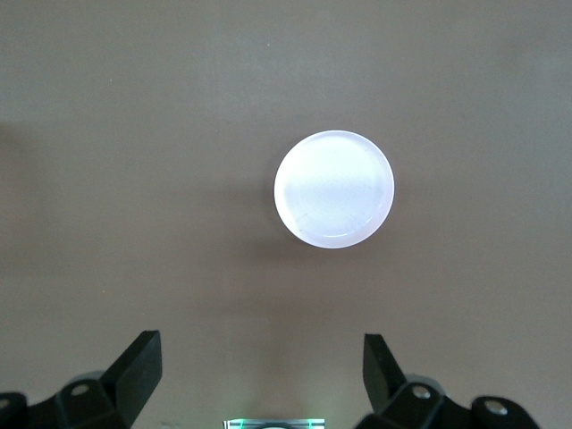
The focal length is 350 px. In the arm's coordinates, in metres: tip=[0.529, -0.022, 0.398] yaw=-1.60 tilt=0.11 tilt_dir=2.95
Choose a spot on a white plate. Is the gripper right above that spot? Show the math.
White plate: pixel (334, 178)
Where the gripper would land: (282, 198)
Offset right in the picture ≈ 0.082 m
Offset up in the picture ≈ 0.030 m
Picture right, in the arm's axes = (cos(yaw), sin(yaw)) = (cos(-1.60), sin(-1.60)) = (-0.029, -1.000)
Picture up, in the arm's axes = (-sin(yaw), cos(yaw)) = (1.000, -0.029)
Move = offset right × picture right + offset up × picture up = 0.082 × (-0.029, -1.000) + 0.030 × (1.000, -0.029) = (0.028, -0.083) m
Target = tip + move = (0.529, -0.022) + (0.028, -0.083) = (0.557, -0.105) m
Distance to move = √(0.028² + (-0.083)²) = 0.088 m
Lined up (within 0.02 m)? 0.088 ≥ 0.02, so no
